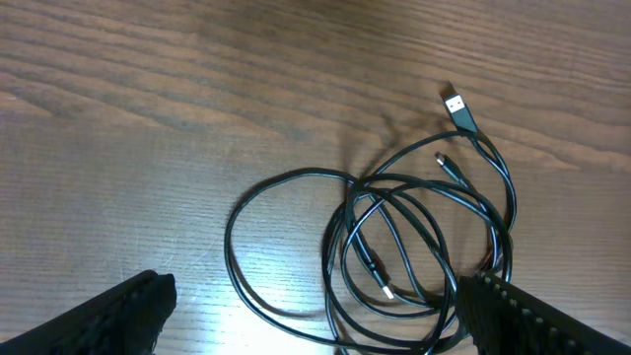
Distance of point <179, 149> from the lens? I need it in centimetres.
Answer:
23.7 centimetres
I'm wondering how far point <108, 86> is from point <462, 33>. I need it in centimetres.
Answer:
27.8 centimetres
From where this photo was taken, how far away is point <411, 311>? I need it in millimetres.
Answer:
294 millimetres
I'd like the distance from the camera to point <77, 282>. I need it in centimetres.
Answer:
23.6 centimetres
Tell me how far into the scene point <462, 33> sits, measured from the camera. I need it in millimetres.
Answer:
267 millimetres
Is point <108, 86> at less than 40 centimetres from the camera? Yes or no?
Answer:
Yes
